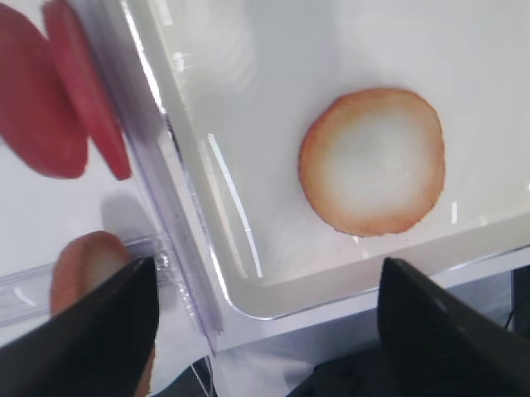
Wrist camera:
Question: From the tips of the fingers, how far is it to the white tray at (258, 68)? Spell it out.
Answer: Fifteen centimetres

